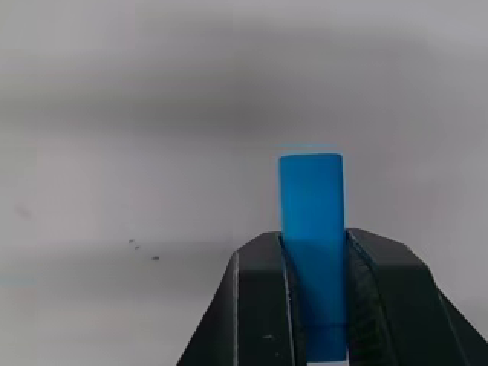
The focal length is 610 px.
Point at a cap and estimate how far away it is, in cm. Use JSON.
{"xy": [314, 222], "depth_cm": 9.3}
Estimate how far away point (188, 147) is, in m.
0.18
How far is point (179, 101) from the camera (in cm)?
18.2
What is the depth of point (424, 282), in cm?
7.5
